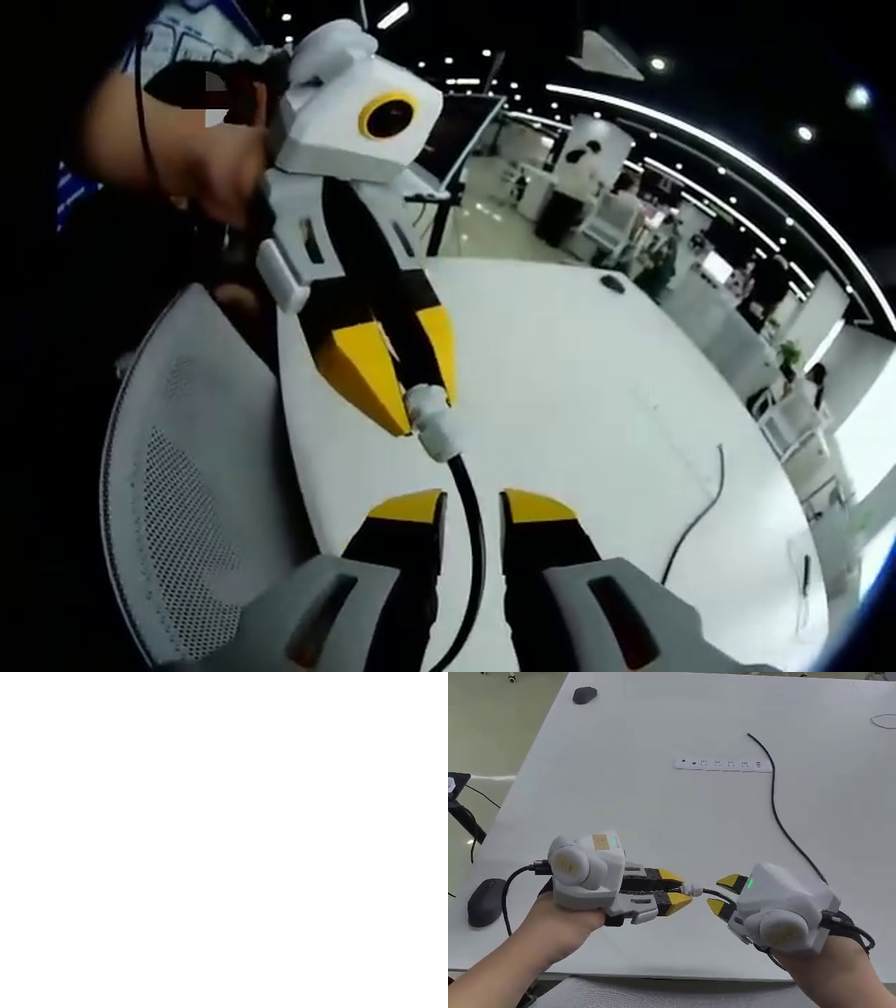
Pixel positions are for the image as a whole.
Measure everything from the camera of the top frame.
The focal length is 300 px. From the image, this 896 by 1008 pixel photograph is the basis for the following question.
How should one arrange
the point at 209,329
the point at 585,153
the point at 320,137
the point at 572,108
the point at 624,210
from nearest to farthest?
1. the point at 320,137
2. the point at 209,329
3. the point at 624,210
4. the point at 585,153
5. the point at 572,108

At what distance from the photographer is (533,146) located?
444.1 cm

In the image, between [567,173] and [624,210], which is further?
[567,173]

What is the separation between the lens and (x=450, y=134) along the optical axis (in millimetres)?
525

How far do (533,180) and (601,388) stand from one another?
396.9cm

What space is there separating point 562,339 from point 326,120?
1.797ft

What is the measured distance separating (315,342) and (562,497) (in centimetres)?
33.2

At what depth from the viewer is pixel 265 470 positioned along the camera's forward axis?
0.748ft

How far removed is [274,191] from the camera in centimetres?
9.3

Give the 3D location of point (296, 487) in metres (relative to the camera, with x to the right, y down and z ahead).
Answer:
(-0.168, 0.144, 0.244)

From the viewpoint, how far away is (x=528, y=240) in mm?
3388

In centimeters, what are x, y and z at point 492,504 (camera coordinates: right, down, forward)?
(3.5, 17.0, 28.7)

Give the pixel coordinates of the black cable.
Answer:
(478,545)

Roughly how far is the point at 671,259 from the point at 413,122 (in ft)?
8.966

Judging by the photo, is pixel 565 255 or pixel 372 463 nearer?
pixel 372 463

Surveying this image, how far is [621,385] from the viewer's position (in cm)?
51.6

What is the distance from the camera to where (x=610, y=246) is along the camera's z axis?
2564mm

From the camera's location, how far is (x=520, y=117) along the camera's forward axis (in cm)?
434.5
